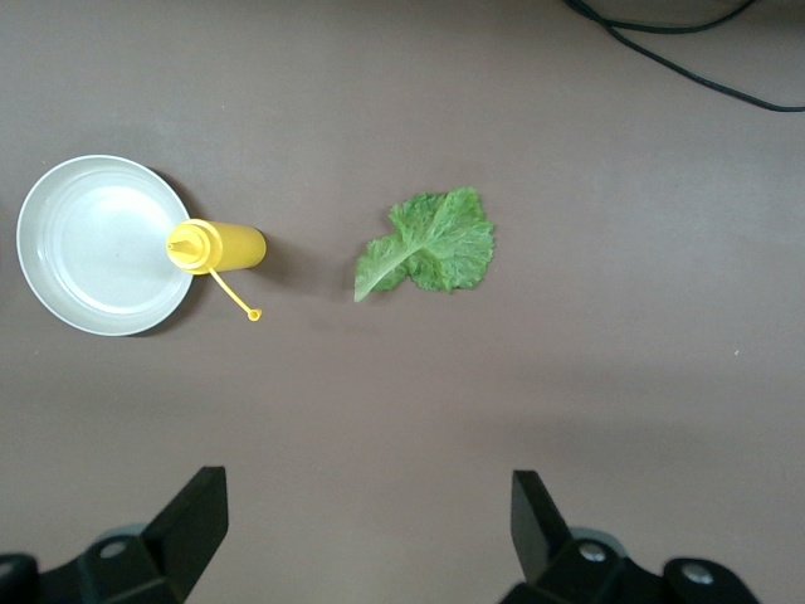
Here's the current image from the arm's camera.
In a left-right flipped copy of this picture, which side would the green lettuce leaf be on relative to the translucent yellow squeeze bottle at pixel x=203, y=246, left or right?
left
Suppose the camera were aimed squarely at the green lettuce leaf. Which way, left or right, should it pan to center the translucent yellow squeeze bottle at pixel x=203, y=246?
left
